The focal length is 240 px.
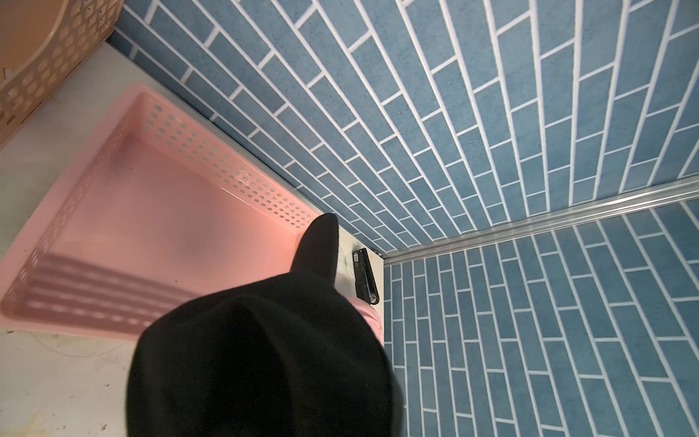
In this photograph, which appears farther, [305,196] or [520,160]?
[305,196]

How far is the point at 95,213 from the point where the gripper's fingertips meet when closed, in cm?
35.7

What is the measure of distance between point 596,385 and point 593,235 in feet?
0.97

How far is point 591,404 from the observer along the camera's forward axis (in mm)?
464

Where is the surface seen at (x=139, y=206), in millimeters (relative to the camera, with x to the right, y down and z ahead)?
(-267, -35, 324)

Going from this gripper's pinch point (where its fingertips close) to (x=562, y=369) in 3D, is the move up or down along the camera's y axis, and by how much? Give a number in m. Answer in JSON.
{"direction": "down", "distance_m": 0.210}

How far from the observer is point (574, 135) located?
1.417 ft

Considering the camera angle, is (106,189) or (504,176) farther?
(504,176)

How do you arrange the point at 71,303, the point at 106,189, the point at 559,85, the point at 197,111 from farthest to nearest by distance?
the point at 197,111
the point at 559,85
the point at 106,189
the point at 71,303

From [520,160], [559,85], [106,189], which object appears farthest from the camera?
[520,160]

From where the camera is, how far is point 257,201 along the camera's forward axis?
1.487ft

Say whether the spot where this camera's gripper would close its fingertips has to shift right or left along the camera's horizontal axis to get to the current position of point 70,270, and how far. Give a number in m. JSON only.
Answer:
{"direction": "left", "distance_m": 0.291}

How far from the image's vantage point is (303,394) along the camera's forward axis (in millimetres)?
52

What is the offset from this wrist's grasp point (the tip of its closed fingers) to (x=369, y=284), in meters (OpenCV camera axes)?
(0.075, 0.078, 0.574)

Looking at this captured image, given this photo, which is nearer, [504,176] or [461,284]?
[504,176]

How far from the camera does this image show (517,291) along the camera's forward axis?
1.996 feet

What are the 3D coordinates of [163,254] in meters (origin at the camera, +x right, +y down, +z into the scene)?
(-0.242, 0.025, 0.332)

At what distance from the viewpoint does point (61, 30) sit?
238 millimetres

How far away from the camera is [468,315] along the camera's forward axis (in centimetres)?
65.7

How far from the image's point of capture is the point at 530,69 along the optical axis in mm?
345

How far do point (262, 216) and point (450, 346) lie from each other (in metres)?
0.57

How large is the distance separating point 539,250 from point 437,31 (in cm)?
55.5

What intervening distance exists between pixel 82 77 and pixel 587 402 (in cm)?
95.5

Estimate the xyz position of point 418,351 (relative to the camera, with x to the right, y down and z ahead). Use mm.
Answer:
(218, 313, 699)

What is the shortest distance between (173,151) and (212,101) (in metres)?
0.12

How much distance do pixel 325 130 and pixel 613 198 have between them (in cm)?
64.8

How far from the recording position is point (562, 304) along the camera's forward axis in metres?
0.55
